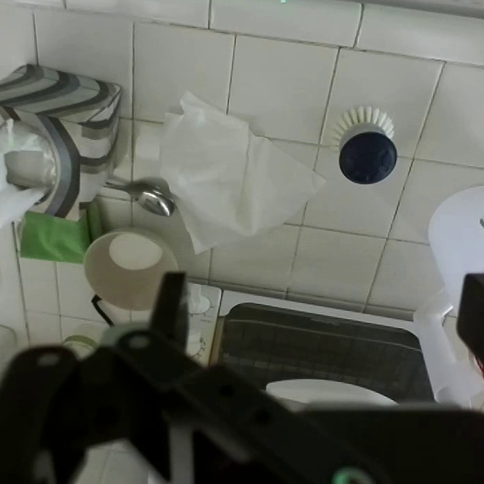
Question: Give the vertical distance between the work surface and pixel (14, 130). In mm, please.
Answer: 153 mm

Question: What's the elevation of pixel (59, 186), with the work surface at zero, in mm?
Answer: 140 mm

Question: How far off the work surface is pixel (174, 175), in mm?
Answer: 24 mm

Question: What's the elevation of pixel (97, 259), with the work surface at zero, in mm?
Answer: 49 mm

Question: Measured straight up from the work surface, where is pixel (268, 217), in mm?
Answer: 15 mm

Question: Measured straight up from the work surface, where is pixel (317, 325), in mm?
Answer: 63 mm

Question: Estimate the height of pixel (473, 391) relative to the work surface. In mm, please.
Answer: 216 mm

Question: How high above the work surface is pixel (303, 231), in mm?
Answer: 0 mm

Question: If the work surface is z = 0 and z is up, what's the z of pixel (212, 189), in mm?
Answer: 20 mm

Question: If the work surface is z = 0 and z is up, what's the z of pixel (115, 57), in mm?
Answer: 0 mm

